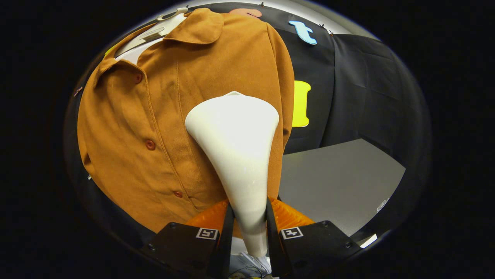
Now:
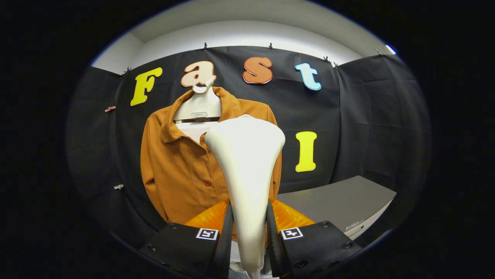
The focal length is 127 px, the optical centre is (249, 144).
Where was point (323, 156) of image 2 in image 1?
[316, 112]
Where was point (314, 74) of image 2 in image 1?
[309, 32]
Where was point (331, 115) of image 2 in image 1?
[325, 71]
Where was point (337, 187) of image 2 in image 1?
[348, 149]
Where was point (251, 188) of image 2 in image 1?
moved
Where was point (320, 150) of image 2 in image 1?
[312, 104]
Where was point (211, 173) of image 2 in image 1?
[153, 120]
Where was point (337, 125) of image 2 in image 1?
[331, 82]
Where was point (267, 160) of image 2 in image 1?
moved
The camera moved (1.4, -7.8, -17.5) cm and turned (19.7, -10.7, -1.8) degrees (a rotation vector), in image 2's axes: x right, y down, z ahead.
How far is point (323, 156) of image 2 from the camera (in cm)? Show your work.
Same point in image 1: (316, 112)
Lens distortion: too large to triangulate
Estimated depth ≈ 87.4 cm
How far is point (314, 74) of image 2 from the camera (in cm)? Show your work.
Same point in image 1: (309, 32)
Lens distortion: too large to triangulate
Estimated depth ≈ 77.0 cm
